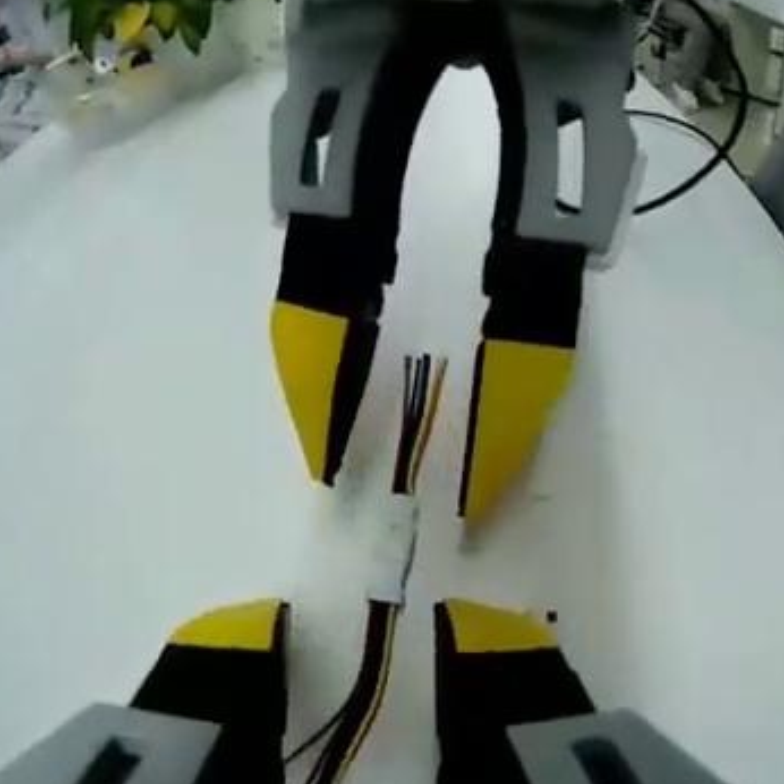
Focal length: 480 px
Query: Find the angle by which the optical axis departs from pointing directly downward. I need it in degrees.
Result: approximately 37°
